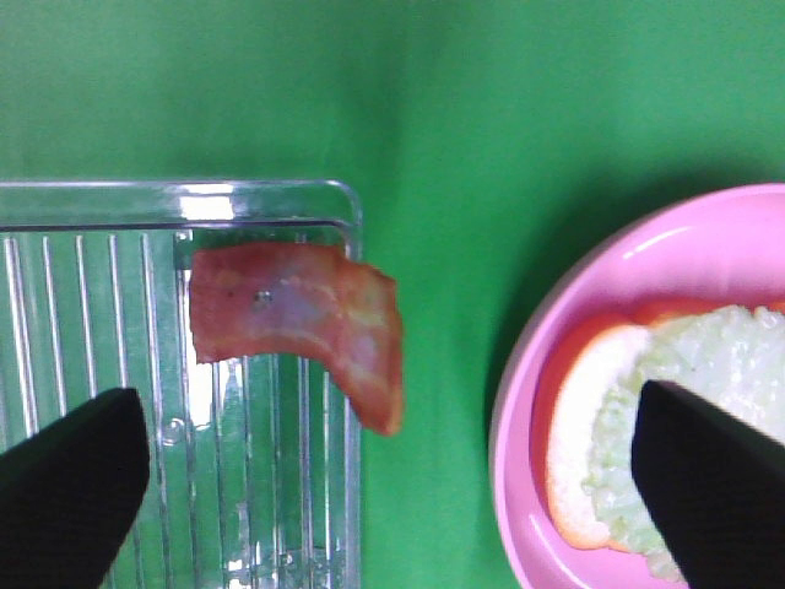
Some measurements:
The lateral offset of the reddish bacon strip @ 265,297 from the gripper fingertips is 2 in left.
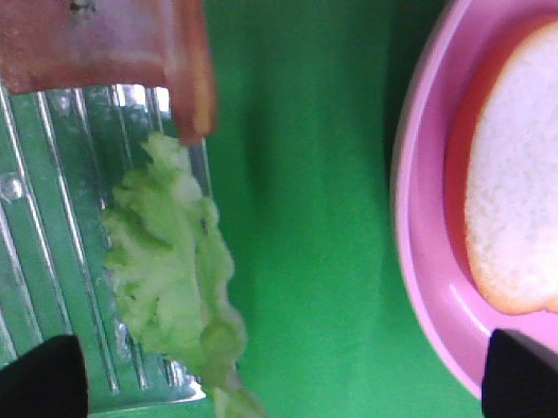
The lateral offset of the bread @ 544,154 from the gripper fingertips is 3 in right.
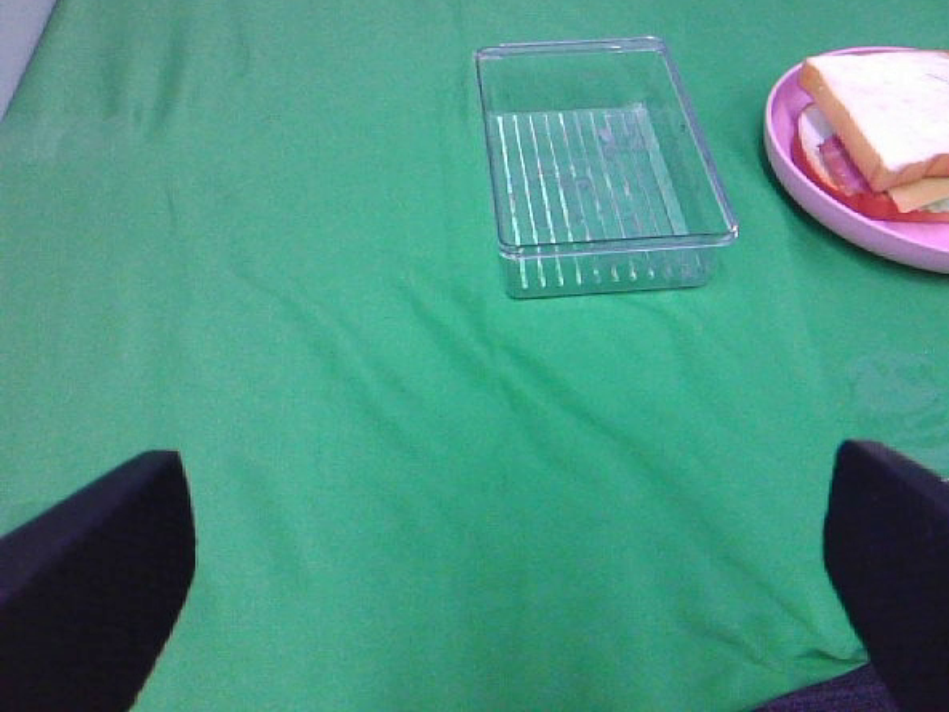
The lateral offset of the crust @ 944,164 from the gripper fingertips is 10 in right.
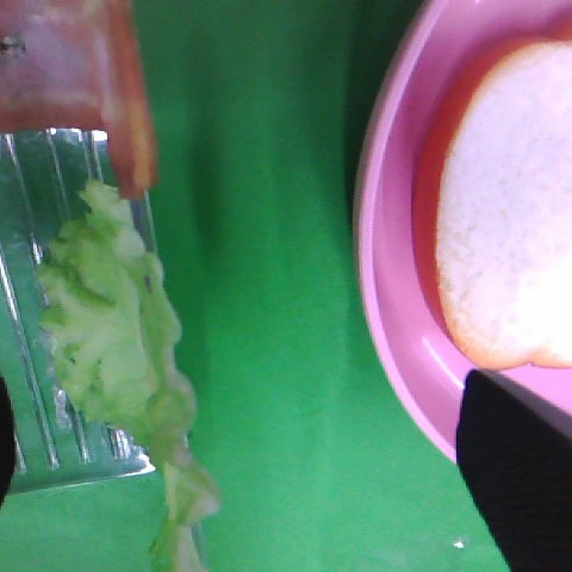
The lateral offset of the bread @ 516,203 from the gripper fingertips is 3 in right.
